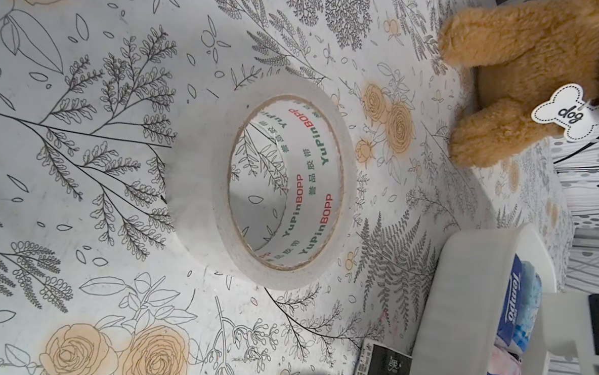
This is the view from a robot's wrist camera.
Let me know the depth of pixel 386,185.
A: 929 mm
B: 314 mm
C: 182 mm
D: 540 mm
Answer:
B
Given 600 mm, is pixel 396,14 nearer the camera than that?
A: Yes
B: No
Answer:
A
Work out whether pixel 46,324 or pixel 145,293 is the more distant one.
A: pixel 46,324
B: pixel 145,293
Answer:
B
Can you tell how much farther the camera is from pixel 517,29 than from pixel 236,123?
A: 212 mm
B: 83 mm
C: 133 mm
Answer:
A
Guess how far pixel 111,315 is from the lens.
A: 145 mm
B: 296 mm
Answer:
A
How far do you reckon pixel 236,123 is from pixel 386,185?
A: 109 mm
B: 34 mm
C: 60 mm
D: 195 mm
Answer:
D
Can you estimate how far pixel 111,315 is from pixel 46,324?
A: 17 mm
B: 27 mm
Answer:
B
